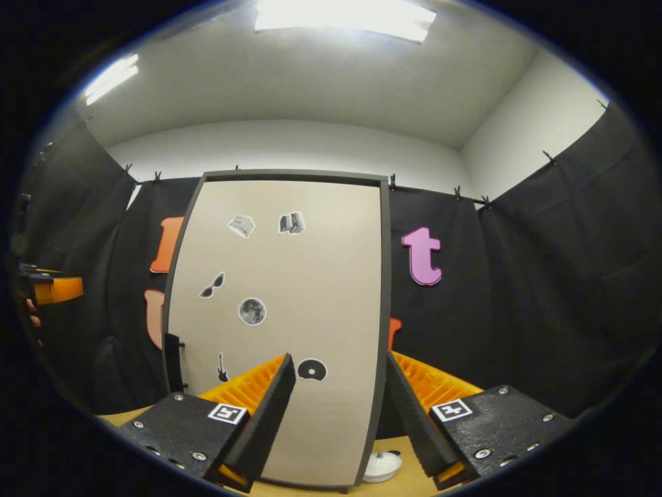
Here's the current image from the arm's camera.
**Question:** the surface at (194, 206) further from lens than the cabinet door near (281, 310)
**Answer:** yes

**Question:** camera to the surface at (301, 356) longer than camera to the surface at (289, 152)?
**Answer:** no

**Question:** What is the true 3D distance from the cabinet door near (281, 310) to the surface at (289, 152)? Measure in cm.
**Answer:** 142.5

